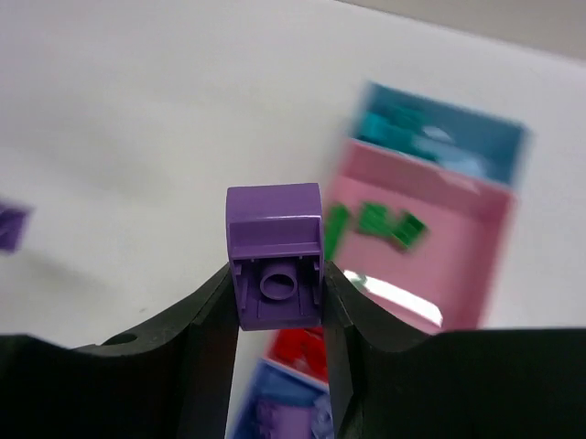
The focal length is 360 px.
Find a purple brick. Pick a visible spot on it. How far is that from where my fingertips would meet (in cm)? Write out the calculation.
Where the fingertips would meet: pixel (282, 269), depth ~ 14.9 cm
Purple brick: pixel (273, 221), depth ~ 11.4 cm
Forward = object depth - fingertip depth = 11.4 - 14.9 = -3.5 cm
Right of the fingertips ~ -0.2 cm
Down from the fingertips ~ -1.9 cm
Total distance = sqrt(forward**2 + right**2 + down**2) = sqrt((-3.5)**2 + (-0.2)**2 + (-1.9)**2) = 4.0 cm
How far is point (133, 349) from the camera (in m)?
0.062
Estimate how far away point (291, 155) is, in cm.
44.5
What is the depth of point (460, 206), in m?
0.386
